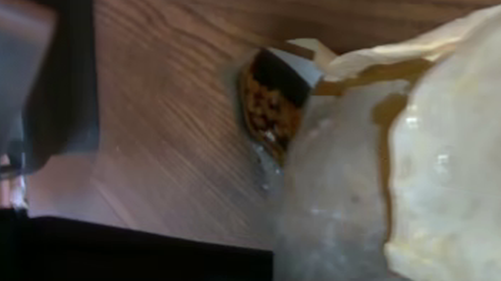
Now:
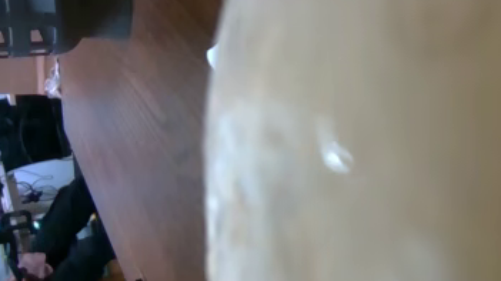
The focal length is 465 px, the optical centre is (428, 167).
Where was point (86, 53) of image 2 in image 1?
[54, 167]
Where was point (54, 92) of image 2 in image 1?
[21, 202]
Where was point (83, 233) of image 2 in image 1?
out of view
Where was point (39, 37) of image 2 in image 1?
[7, 161]
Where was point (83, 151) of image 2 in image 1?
hidden
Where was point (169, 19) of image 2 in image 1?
[135, 134]
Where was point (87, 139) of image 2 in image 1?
hidden
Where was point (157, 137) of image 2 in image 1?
hidden
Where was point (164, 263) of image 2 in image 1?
out of view
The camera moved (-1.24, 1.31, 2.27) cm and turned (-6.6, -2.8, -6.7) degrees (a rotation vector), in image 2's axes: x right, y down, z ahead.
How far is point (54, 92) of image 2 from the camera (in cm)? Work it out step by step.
Same point in image 1: (21, 202)
Lens distortion: too large to triangulate
Depth ~ 66.7 cm
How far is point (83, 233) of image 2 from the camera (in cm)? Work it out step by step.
Same point in image 1: out of view, so can't triangulate
Depth ~ 182.1 cm
